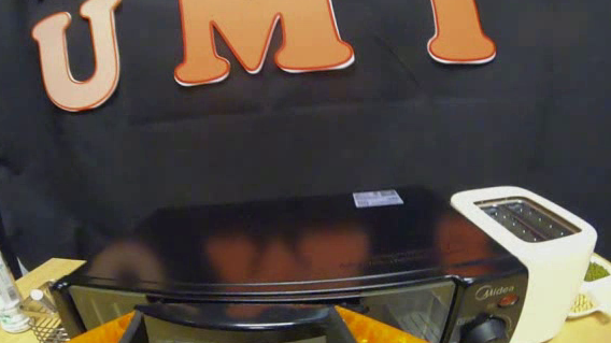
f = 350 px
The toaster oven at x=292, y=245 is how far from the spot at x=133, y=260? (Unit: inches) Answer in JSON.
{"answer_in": 4.5}

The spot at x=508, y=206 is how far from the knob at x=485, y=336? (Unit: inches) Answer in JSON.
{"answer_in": 9.2}

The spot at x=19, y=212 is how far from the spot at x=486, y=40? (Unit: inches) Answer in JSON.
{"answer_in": 46.4}

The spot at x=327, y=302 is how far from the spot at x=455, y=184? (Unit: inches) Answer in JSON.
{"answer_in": 20.9}

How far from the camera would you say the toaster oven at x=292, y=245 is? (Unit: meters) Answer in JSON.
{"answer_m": 0.240}

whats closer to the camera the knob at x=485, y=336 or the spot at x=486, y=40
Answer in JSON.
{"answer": "knob at x=485, y=336"}

